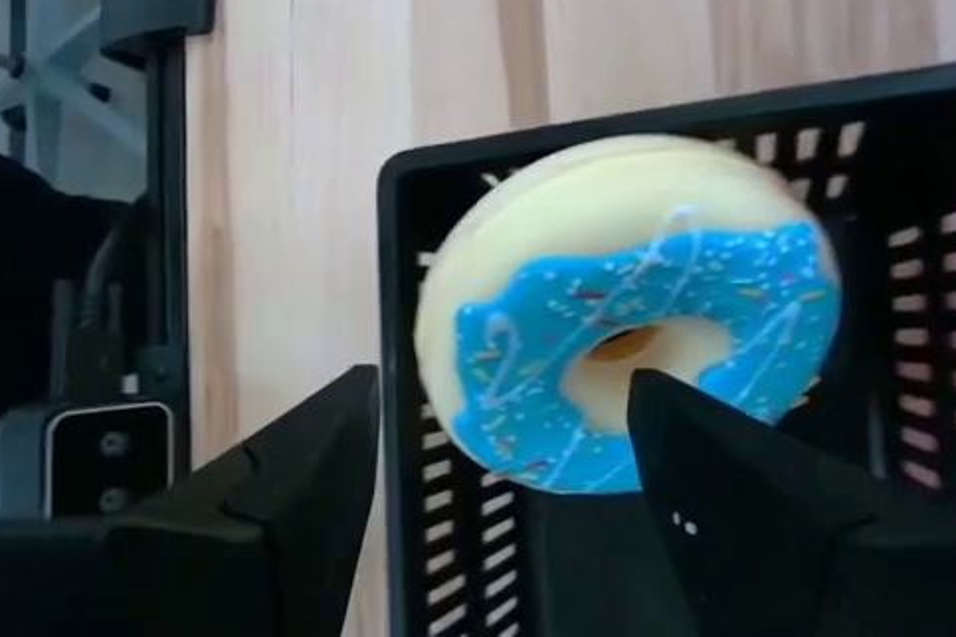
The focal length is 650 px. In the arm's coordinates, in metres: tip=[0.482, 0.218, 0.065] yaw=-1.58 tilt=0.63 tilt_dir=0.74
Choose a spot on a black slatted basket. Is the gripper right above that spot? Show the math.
Black slatted basket: at (408, 521)
Spot straight below the gripper: (605, 377)
Offset right in the picture ≈ -0.031 m
Offset up in the picture ≈ -0.028 m
Picture right, in the arm's axes = (cos(yaw), sin(yaw)) = (cos(-1.58), sin(-1.58)) = (-0.009, -1.000)
Picture up, in the arm's axes = (-sin(yaw), cos(yaw)) = (1.000, -0.009)
Move = offset right × picture right + offset up × picture up = -0.031 × (-0.009, -1.000) + (-0.028) × (1.000, -0.009) = (-0.028, 0.031) m
New position = tip + move = (0.482, 0.218) + (-0.028, 0.031) = (0.454, 0.249) m
Distance to move = √((-0.028)² + 0.031²) = 0.042 m
Lined up (within 0.02 m)? 0.042 ≥ 0.02, so no
